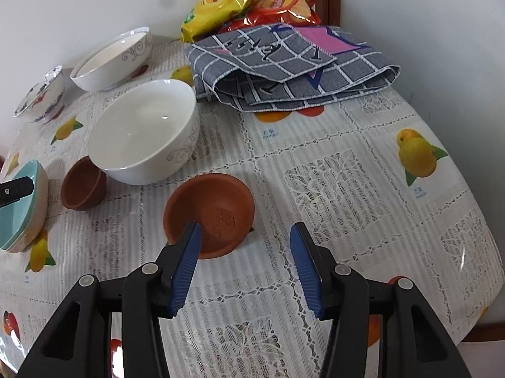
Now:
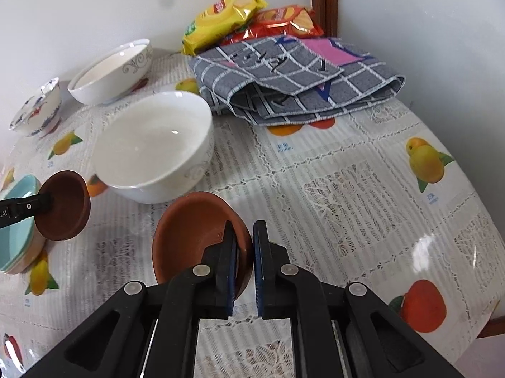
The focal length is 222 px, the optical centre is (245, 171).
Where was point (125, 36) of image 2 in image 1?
[127, 25]
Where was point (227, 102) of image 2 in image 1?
[212, 89]
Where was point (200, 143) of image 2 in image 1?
[183, 128]
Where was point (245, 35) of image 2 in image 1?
[244, 23]
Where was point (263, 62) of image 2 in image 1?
[256, 49]
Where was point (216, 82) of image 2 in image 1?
[205, 70]
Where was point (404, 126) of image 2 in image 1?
[397, 117]
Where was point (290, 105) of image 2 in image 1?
[278, 92]
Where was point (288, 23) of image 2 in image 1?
[286, 11]
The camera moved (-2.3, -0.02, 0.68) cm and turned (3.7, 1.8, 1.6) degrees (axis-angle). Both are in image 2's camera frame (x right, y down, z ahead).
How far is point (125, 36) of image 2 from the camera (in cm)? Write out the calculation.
Match in image 1: (127, 25)
Lens distortion: too large to triangulate
Depth ≈ 39.7 cm
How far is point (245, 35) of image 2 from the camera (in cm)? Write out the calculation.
Match in image 1: (244, 23)
Lens distortion: too large to triangulate
Depth ≈ 36.4 cm
